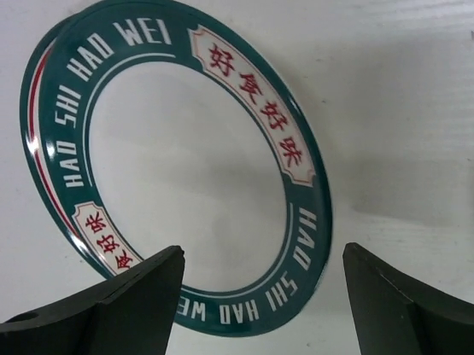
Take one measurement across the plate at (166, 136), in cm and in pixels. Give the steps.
Real size ≈ 20.0 cm
Opposite edges: (66, 22), (297, 314)
Apparent size = √((297 - 66)² + (314 - 22)²) = 372 px
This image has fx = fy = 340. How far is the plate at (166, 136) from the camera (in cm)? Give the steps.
Distance from the camera = focal length · real size / apparent size = 340 · 20.0 / 372 = 18.3 cm
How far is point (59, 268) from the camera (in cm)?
29.4
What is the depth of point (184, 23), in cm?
15.0
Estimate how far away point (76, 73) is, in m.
0.181
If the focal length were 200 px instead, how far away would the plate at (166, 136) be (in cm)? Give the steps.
Distance from the camera = focal length · real size / apparent size = 200 · 20.0 / 372 = 10.8 cm
